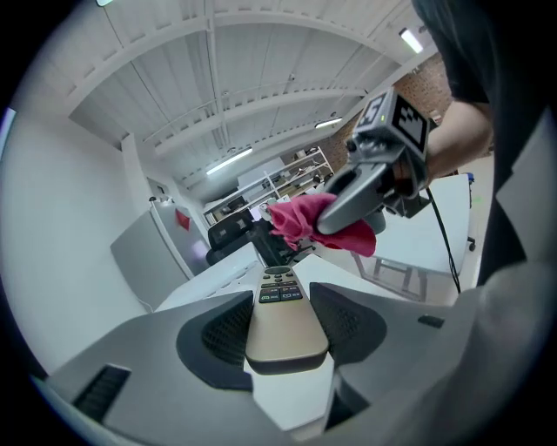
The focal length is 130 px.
Which one's nearer, the spot at (352, 249) or the spot at (337, 282)?
spot at (352, 249)
Estimate the distance that separates the spot at (202, 177) and the spot at (233, 206). In metres, please. Digits only.
1.23
The spot at (251, 139) from the spot at (337, 282), distance, in metres? Digits only.
3.72
distance from camera to the spot at (202, 177), in metres? Digits only.
3.05
Judge whether the spot at (233, 206) lies more than 2.5 m away from the camera.
yes
Need depth of the spot at (236, 147) from the camera. In metres, please. Digits only.
3.09
Tell me the distance from the viewpoint to the spot at (212, 179). In metres, please. Digits only.
3.37
